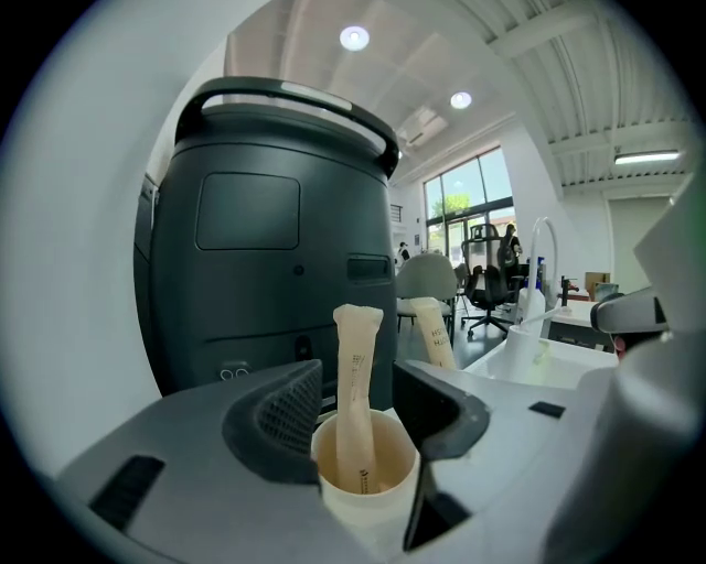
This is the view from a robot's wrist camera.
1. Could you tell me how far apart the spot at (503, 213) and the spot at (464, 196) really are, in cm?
Somewhere around 138.6 centimeters.
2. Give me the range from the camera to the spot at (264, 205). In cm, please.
Maybe 22.1 centimeters.
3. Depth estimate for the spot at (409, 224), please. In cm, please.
About 628.1 centimeters from the camera.
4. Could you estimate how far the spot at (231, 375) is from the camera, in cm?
Maybe 20.3 centimeters.
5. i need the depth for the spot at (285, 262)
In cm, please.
I'd say 24.2 centimeters.
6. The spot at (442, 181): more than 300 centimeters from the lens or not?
Yep.
